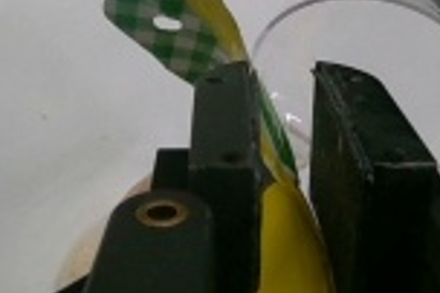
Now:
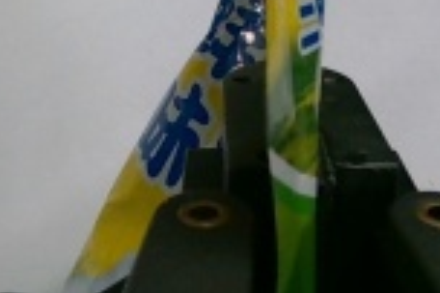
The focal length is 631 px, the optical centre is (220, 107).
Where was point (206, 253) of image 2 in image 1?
on the gripper
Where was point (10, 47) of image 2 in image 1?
out of view
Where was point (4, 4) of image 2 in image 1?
out of view
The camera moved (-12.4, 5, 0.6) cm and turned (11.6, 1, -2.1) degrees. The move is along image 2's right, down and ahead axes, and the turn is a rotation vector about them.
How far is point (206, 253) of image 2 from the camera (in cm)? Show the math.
In image 1: it moves with the camera, so can't triangulate
Estimated depth ≈ 7.0 cm
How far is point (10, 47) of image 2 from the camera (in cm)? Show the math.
In image 1: out of view, so can't triangulate
Estimated depth ≈ 25.5 cm
